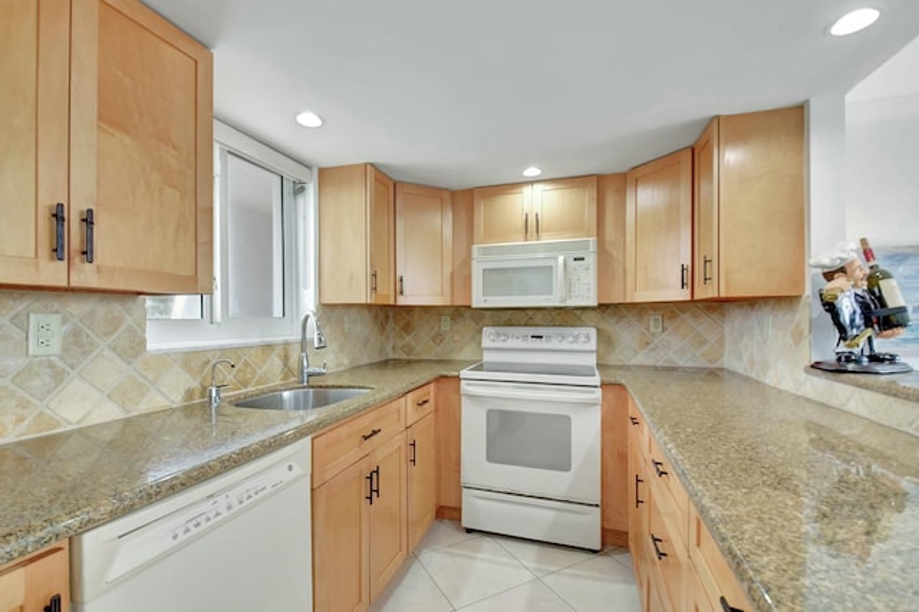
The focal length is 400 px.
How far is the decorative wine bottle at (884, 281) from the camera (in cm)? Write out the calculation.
Edge pixels: (866, 238), (888, 336)
Real size ≈ 33.8 cm
Size in the image = √((888 − 866)² + (336 − 238)²) = 100 px
Distance from the camera = focal length × real size / size in the image = 400 × 33.8 / 100 = 135.2 cm
